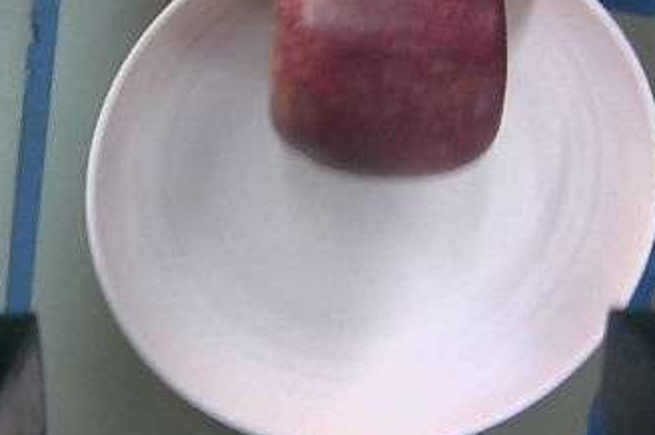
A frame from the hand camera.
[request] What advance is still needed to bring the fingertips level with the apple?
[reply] 10.4 centimeters
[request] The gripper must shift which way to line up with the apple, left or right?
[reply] Right
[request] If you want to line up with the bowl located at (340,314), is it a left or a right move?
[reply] Right
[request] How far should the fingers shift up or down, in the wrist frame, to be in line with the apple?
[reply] Up by 3.8 centimeters
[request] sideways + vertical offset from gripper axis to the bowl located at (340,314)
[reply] Right by 1.9 centimeters and down by 8.3 centimeters
